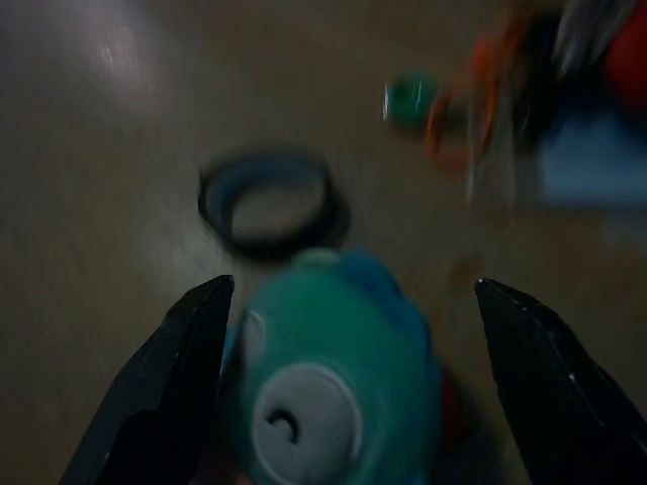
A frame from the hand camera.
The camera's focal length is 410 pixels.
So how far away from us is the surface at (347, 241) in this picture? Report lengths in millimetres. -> roughly 151 mm
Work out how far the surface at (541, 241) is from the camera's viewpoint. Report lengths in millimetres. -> roughly 144 mm
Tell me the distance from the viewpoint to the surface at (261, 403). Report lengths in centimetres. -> roughly 8.3 cm
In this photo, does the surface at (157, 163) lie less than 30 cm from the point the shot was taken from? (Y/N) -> Y
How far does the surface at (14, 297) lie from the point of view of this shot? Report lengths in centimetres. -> roughly 15.7 cm
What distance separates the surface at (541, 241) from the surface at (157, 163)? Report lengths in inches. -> roughly 6.2 in
